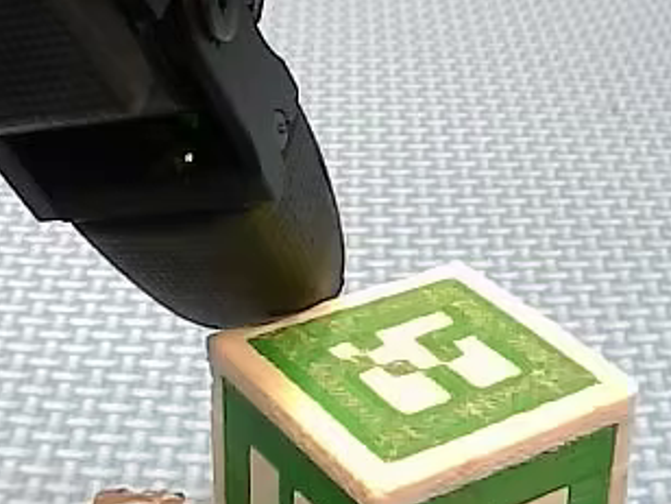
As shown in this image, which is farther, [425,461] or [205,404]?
[205,404]

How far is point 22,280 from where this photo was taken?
0.748 feet

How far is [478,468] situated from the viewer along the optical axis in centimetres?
13.6

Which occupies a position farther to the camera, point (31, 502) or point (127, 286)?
point (127, 286)

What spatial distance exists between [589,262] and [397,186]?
0.137 ft

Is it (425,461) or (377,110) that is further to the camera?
(377,110)

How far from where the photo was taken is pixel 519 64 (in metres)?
0.31

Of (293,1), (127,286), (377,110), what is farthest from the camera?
(293,1)

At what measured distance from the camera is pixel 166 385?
200 millimetres

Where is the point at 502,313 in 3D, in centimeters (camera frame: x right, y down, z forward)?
(1.9, 0.7, 16.1)

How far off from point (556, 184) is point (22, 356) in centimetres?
10.2

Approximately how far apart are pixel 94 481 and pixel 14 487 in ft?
0.03

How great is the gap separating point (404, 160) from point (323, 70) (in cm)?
5.1

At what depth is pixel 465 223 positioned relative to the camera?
0.24 metres

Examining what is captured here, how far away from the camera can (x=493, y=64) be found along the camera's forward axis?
31.5 cm

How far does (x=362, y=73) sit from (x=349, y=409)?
17.6cm

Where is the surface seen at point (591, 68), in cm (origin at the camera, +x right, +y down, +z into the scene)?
(5.7, -4.0, 31.3)

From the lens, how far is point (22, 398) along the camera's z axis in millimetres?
197

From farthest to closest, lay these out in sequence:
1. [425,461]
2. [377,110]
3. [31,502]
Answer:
[377,110], [31,502], [425,461]

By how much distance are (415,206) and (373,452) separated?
119 mm

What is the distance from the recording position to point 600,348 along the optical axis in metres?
0.21

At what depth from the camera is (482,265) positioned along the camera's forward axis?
0.23 m

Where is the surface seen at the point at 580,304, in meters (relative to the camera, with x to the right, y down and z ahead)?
(0.037, 0.008, 0.219)
